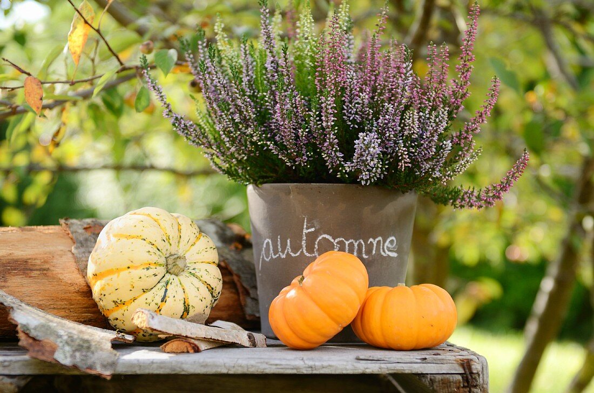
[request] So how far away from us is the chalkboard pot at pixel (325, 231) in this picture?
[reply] That's 0.756 m.
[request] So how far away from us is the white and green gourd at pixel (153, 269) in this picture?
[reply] That's 0.719 m.
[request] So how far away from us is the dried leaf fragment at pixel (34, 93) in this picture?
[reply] That's 0.750 m.
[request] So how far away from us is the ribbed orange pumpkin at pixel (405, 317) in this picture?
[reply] That's 0.683 m.
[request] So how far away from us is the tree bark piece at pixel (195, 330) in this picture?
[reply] That's 0.659 m.
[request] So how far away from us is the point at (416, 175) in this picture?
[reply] That's 0.742 m.
